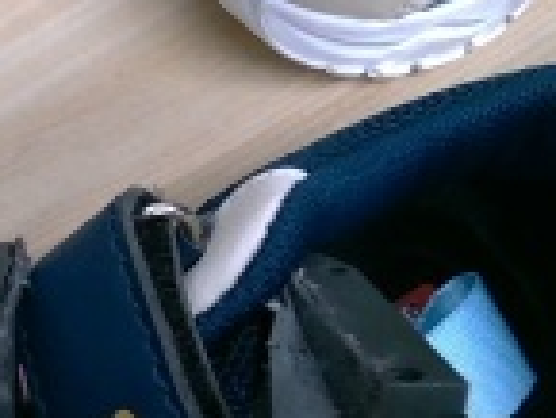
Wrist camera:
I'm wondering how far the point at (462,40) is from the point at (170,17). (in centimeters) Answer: 7.4 cm
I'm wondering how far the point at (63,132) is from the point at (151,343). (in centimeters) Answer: 11.6 cm
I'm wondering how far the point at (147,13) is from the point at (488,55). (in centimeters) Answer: 9.4 cm
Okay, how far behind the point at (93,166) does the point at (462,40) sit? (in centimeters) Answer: 4.0 cm
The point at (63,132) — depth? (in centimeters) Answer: 19.1 cm
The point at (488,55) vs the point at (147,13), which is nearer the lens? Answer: the point at (147,13)
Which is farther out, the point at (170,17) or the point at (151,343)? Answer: the point at (170,17)
